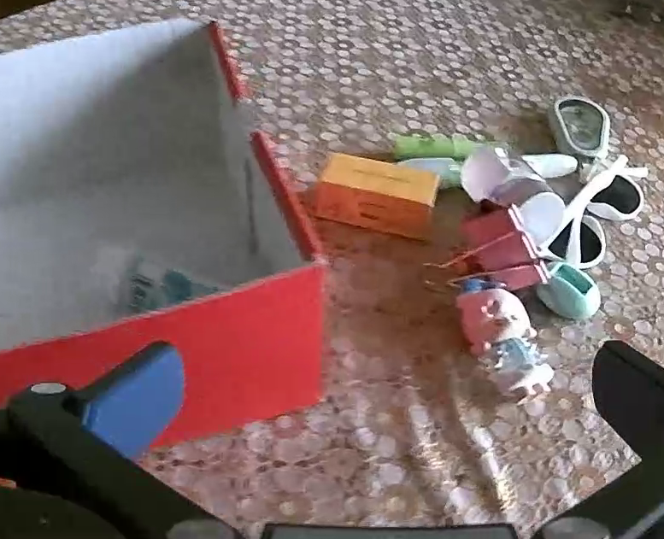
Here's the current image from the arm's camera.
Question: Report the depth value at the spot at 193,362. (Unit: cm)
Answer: Maybe 24.5 centimetres.

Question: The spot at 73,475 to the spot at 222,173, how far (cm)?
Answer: It's about 35.9 centimetres.

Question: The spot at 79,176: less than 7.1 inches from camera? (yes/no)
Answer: no

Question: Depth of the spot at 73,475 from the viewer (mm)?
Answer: Roughly 76 millimetres.

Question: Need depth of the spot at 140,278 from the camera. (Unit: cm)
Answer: 31.8 centimetres from the camera.

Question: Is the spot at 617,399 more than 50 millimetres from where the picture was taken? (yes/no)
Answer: yes

